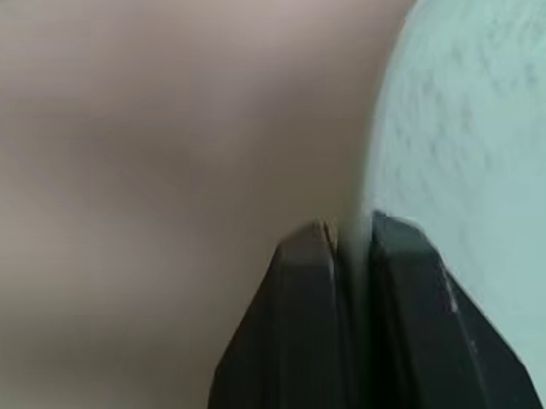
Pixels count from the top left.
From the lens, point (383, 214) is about 8.8 cm away.
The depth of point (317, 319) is 6.8 cm.
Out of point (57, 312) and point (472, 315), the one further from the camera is point (57, 312).
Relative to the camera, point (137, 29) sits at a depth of 14.8 cm.
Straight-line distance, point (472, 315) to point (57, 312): 7.9 cm.
